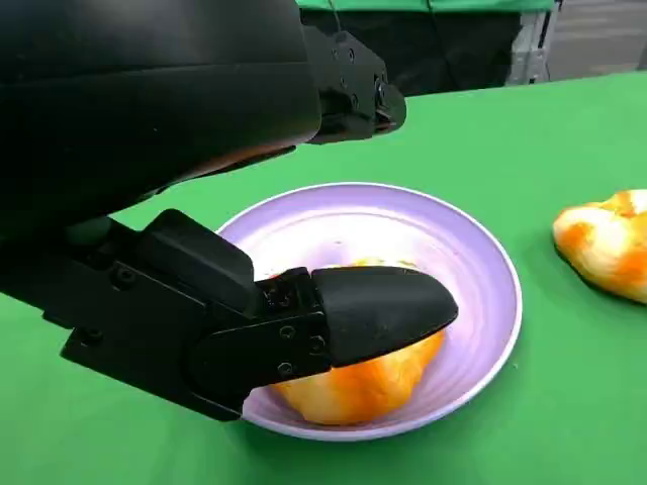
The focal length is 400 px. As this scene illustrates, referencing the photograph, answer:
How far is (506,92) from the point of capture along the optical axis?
523 mm

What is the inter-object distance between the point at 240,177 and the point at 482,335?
278 mm

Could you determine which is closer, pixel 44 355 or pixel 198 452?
pixel 198 452

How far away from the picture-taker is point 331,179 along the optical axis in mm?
378

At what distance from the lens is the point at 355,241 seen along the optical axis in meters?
0.293

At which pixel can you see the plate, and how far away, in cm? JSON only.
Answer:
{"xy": [482, 276], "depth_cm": 24.1}

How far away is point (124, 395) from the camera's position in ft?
0.695

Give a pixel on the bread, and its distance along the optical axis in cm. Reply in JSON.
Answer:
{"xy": [356, 392], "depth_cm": 16.9}

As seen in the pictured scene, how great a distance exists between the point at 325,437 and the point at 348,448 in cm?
2.9

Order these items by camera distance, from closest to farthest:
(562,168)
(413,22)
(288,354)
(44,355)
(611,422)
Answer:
(288,354) < (611,422) < (44,355) < (562,168) < (413,22)

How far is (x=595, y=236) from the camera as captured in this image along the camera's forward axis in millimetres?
235

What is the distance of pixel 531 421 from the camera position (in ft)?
0.598

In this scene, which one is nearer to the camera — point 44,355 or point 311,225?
point 44,355

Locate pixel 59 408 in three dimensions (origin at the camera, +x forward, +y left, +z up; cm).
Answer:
(20.9, 14.3, -8.8)

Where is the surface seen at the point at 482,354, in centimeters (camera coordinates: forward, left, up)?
(19.8, -7.7, -5.5)

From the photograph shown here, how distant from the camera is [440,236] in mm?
275

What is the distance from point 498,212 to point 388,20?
2.026ft

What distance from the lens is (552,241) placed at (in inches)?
11.01

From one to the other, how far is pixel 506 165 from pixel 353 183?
6.35 inches
